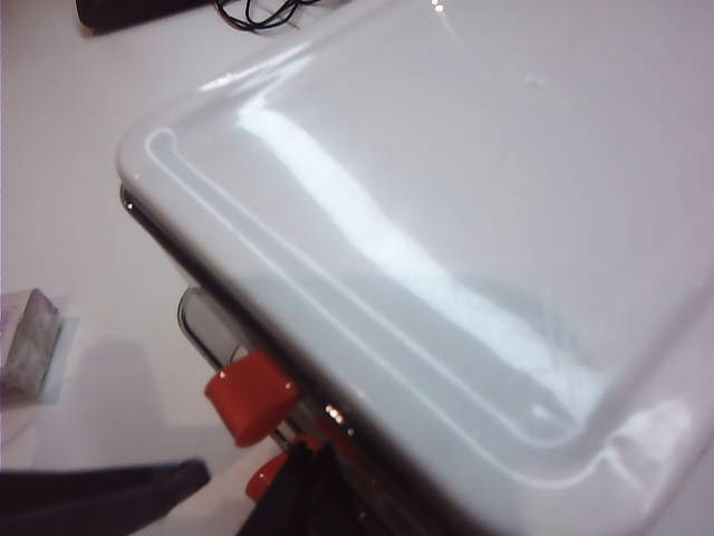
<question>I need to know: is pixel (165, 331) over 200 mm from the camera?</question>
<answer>yes</answer>
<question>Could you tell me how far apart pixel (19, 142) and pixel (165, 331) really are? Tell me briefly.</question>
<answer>Looks like 267 mm.</answer>
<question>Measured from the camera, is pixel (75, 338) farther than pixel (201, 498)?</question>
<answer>yes</answer>
